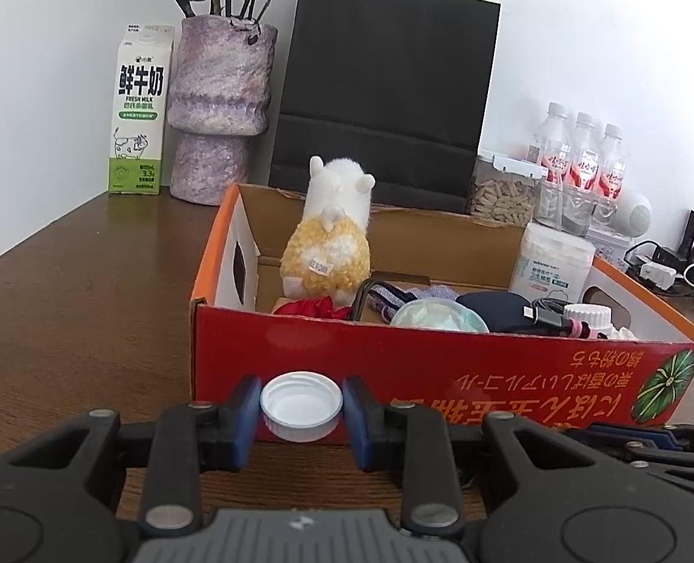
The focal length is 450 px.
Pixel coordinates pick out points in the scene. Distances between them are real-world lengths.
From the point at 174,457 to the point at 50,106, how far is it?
2.389 feet

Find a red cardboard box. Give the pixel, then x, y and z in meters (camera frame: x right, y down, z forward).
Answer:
[428,371], at (0.036, 0.039, 0.193)

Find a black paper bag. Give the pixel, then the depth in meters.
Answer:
(392, 92), 0.514 meters

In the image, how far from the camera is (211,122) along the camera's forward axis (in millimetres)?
496

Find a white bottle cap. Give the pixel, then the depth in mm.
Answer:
(302, 407), 130 mm

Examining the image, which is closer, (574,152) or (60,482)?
(60,482)

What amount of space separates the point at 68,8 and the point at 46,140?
223 millimetres

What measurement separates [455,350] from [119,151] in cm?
51.5

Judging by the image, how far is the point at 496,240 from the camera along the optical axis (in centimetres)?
42.1

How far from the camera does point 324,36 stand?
0.485m

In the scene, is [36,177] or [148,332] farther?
[36,177]

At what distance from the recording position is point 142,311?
0.949 ft

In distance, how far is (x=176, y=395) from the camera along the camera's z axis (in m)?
0.220

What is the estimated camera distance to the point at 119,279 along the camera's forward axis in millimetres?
324

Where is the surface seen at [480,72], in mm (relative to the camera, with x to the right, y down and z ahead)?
(170, -256, 501)

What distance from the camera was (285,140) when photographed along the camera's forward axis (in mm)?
524

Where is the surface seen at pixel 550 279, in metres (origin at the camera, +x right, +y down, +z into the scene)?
(0.173, -0.001, 0.358)

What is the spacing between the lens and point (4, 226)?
63.4 cm

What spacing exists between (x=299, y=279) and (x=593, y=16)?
2.284ft

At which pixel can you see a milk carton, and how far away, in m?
(140, 111), 0.508 m

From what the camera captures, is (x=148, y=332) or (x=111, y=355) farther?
(x=148, y=332)

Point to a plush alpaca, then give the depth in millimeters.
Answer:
(328,244), 261 millimeters
